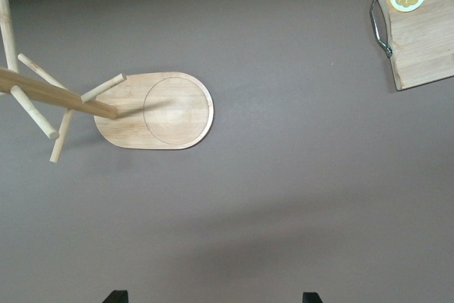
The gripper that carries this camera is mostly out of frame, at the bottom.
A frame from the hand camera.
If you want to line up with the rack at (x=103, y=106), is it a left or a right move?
Left.

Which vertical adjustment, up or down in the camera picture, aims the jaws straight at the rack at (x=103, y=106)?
Up.

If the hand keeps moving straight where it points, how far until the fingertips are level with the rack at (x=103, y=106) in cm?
33.1 cm.

